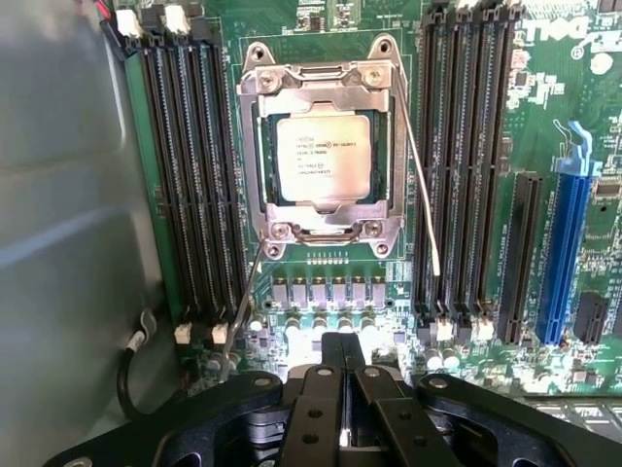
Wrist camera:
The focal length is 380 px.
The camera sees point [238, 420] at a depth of 92 mm.
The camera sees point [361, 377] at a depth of 106 mm.
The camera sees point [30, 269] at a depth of 125 mm.
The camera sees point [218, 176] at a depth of 191 mm.
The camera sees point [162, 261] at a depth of 207 mm.
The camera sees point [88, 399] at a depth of 157 mm.
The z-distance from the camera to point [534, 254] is 195 mm.
